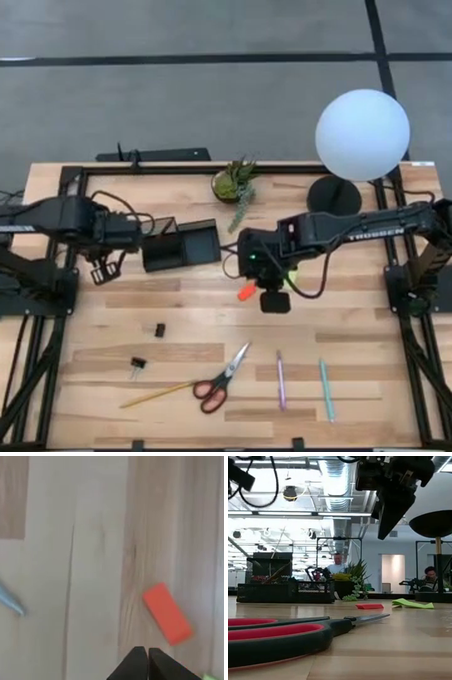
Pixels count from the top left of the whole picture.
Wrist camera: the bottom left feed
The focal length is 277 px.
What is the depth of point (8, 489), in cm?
24.4
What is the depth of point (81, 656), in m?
0.237
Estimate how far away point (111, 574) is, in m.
0.235
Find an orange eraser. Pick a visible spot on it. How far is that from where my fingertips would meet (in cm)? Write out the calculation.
Where the fingertips would meet: pixel (147, 657), depth ≈ 10.9 cm
Orange eraser: pixel (168, 615), depth ≈ 22.3 cm
Ahead = object depth − fingertip depth = 22.3 − 10.9 = 11.4 cm
Right of the fingertips ≈ 2.8 cm
Down from the fingertips ≈ -1.5 cm
Distance = √(ahead² + right² + down²) = √(11.4² + 2.8² + (-1.5)²) = 11.8 cm
